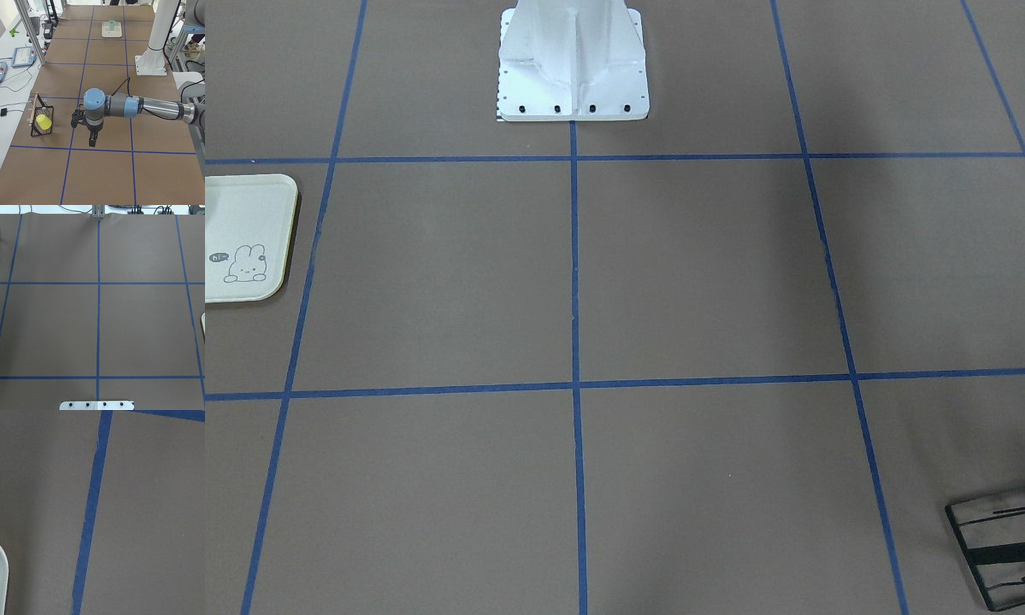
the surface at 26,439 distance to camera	33.1 centimetres
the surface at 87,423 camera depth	33.3 centimetres
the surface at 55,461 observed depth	33.5 centimetres
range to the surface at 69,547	34.6 centimetres
